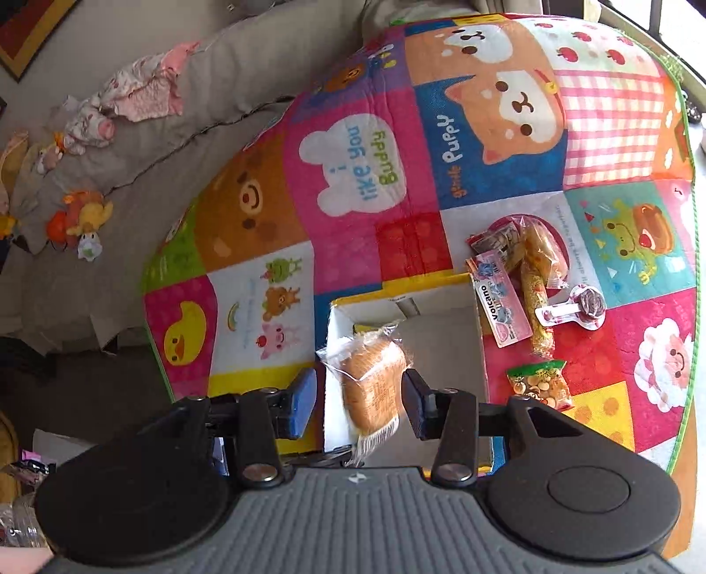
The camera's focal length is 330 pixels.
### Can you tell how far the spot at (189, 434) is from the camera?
0.066 m.

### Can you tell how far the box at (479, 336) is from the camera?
0.350 m.

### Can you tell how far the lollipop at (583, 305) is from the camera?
0.327 m.

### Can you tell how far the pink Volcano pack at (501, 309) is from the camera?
0.361 m.

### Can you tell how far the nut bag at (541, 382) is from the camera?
0.321 m.

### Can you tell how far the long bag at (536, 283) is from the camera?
0.352 m.

